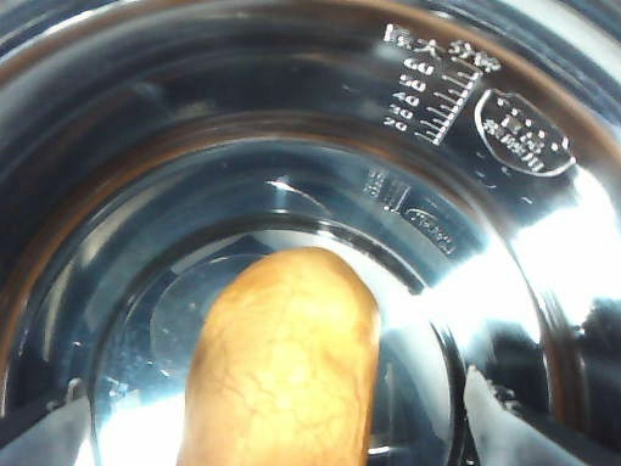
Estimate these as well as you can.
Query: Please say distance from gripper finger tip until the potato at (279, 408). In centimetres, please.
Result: 0.7 cm
